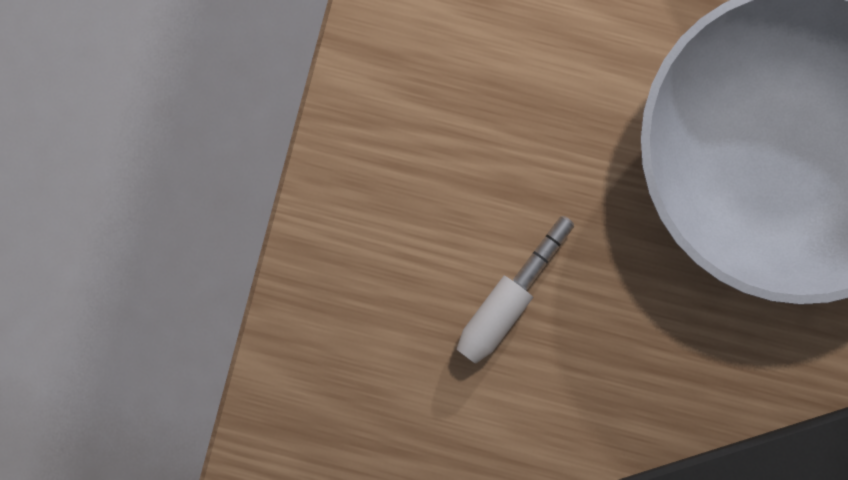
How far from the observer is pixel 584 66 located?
0.493 m

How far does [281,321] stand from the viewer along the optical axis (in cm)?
48.8

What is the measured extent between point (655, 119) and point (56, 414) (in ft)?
3.059

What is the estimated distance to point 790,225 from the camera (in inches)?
19.10

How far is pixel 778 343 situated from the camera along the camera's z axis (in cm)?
48.7

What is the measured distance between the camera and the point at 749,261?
0.474 metres

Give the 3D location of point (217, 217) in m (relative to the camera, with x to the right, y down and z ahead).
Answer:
(-0.196, -0.021, 1.279)

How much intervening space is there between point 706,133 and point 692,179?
0.060 feet

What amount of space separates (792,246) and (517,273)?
0.324 feet

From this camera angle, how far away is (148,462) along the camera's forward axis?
1.266 metres

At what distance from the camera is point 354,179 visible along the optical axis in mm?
491

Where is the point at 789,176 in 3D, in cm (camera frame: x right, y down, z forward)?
(13.2, -2.3, 48.6)

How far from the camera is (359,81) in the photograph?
19.40 inches

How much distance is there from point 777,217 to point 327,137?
0.542ft

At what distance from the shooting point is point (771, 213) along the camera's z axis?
48.5 cm

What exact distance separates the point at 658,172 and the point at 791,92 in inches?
2.51

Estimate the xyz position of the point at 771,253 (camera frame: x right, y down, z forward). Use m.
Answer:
(0.124, 0.005, 0.479)

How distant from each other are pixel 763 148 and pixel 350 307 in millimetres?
160
